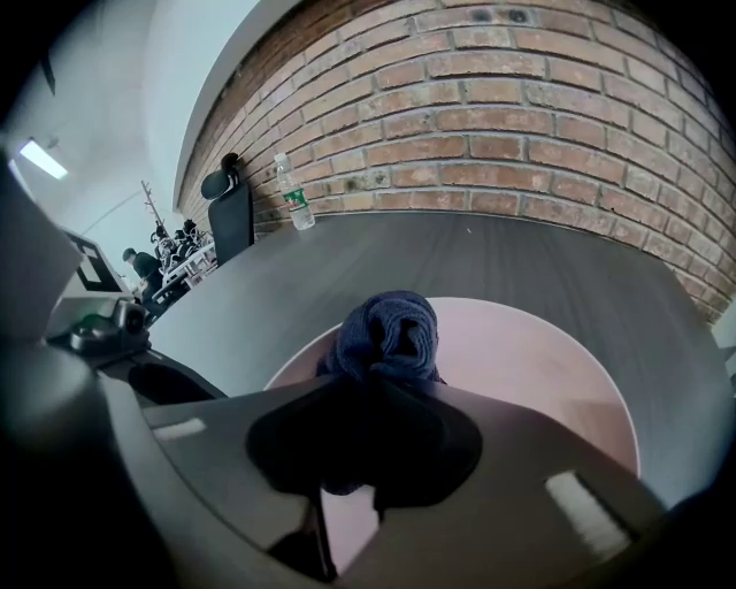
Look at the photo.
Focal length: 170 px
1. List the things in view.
In view are a rolled dark blue cloth, a pink round surface, a dark table, a plastic bottle, a black chair, a brick wall and a person in the background.
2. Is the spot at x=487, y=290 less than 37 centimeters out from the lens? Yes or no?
yes
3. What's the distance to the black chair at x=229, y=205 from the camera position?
63.4 centimeters
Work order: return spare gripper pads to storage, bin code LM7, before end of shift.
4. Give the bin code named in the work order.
The bin code is LM7.
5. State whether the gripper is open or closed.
Closed on an item
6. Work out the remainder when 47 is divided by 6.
The remainder is 5.
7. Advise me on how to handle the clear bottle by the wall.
Grip it gently around the middle and keep it upright so the thin plastic doesn't crumple.
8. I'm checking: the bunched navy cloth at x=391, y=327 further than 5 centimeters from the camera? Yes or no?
yes
